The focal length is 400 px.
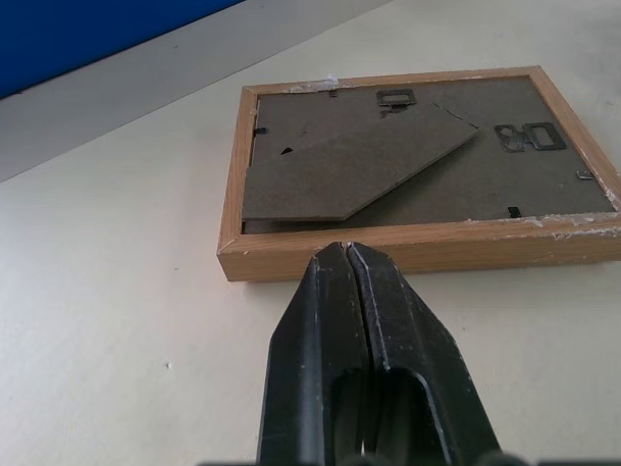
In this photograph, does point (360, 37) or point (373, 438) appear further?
point (360, 37)

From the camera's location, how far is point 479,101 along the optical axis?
0.659ft

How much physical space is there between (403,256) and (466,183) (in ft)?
0.15

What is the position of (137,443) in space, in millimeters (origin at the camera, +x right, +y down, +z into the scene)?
(-53, 64, 121)

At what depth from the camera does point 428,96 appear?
20.5cm

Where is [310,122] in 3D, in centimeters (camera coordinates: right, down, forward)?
(0.0, -5.4, 19.5)

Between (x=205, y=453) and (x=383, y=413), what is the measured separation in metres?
0.08

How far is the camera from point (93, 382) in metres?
0.14

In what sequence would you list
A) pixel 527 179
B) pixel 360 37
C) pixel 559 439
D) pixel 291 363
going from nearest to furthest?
pixel 291 363 < pixel 559 439 < pixel 527 179 < pixel 360 37

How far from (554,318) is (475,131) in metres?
0.09

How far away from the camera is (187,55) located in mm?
276

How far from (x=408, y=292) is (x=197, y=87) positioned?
22.4 cm

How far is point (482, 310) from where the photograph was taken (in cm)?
14.4

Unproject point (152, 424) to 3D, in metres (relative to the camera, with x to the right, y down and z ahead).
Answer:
(-0.049, 0.060, 0.125)

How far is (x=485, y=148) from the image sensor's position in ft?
0.58

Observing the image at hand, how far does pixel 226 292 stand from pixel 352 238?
0.170 ft

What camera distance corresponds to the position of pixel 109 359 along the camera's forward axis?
5.61 inches

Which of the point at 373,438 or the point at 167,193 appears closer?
the point at 373,438

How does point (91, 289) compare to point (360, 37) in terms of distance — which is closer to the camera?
point (91, 289)

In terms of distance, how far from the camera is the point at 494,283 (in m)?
0.15

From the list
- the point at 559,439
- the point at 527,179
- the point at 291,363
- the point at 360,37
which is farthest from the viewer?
the point at 360,37

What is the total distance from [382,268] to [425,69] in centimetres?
19.7

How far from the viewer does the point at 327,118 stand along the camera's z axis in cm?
19.7
